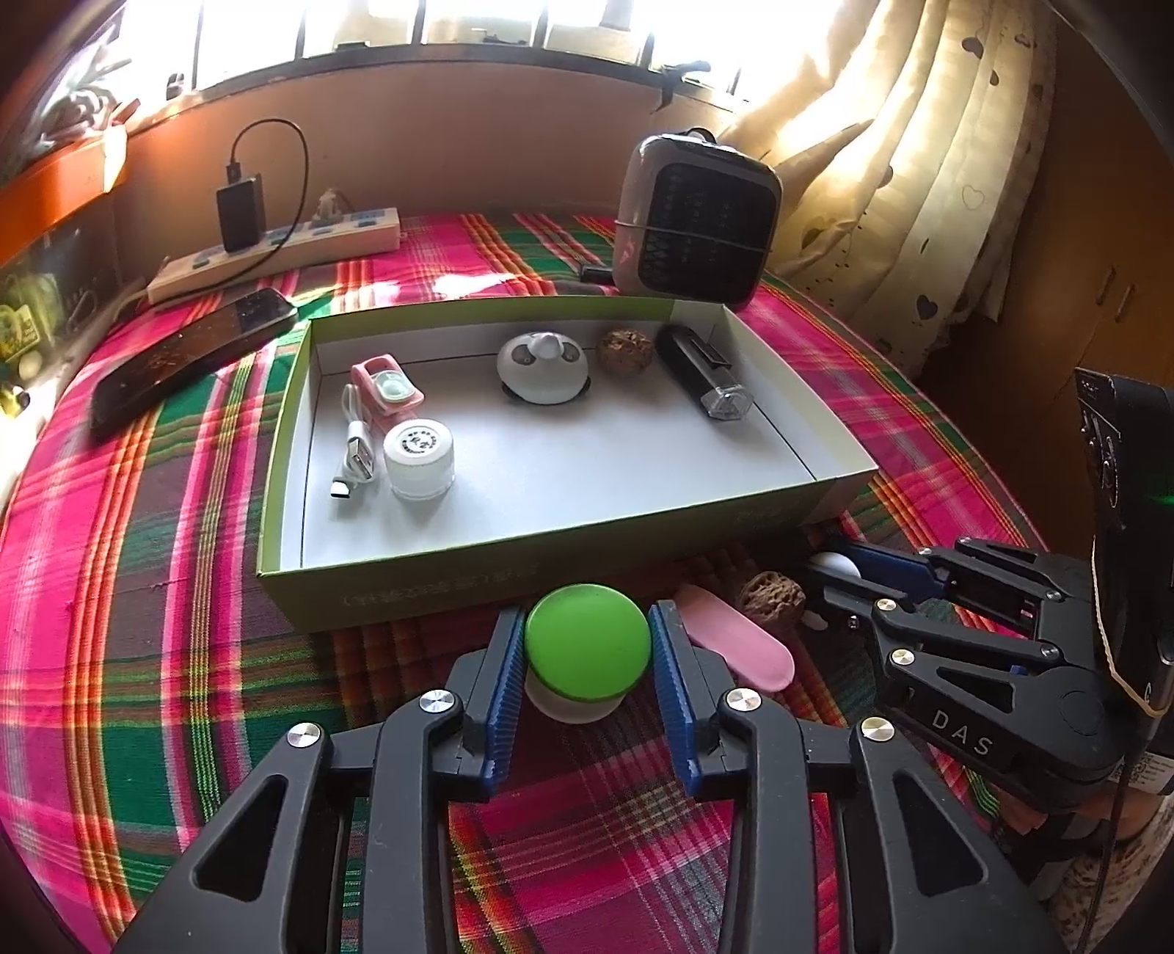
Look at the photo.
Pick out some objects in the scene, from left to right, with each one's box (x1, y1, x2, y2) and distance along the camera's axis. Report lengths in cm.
white power strip: [147, 208, 401, 305]; 30.5 cm
green cardboard box: [258, 296, 875, 631]; 19.3 cm
white USB cable: [330, 384, 375, 499]; 14.8 cm
white panda figurine: [497, 332, 590, 405]; 20.6 cm
black portable heater: [612, 130, 782, 308]; 26.0 cm
pink oval case: [674, 584, 795, 693]; 12.2 cm

